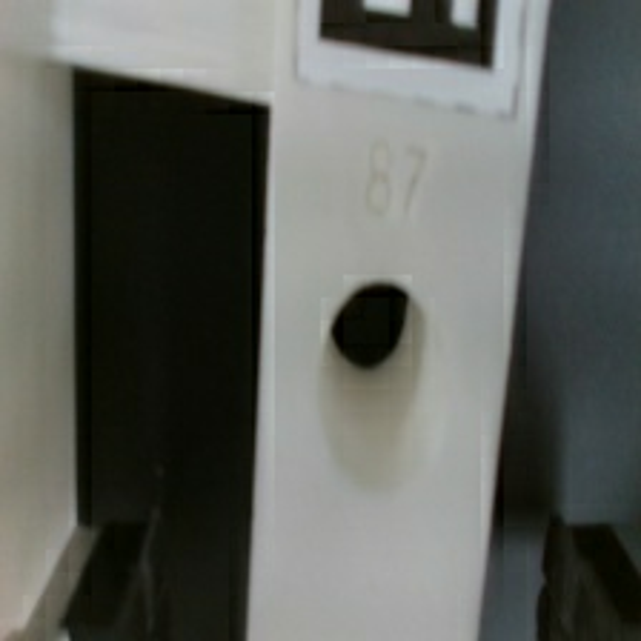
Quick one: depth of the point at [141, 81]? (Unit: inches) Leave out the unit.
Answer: 3.2
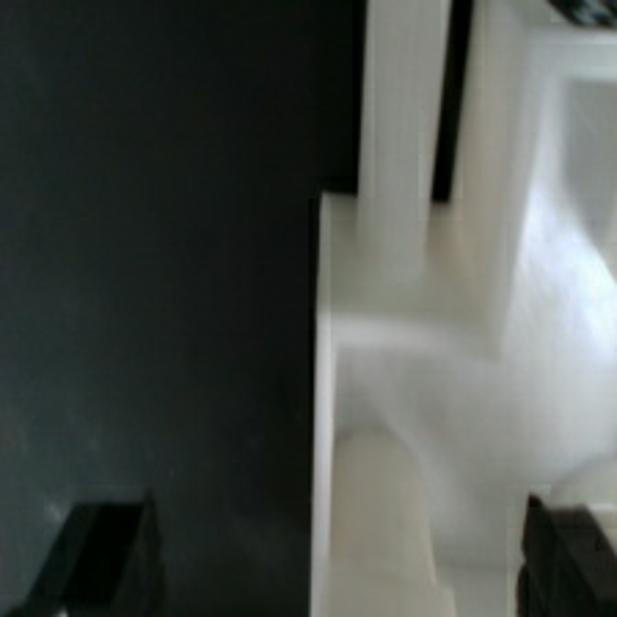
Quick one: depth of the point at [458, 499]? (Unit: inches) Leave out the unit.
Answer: 5.2
